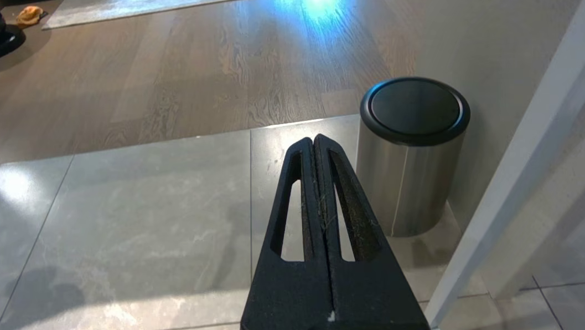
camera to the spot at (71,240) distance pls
About 93.4 centimeters
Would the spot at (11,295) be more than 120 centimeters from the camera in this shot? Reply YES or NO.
NO
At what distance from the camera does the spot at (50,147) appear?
About 119.3 centimeters
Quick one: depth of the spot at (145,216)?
About 96.2 centimeters
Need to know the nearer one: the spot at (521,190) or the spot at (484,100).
The spot at (521,190)
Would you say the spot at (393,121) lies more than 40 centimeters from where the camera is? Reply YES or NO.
YES
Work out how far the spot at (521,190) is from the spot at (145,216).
About 89.6 centimeters
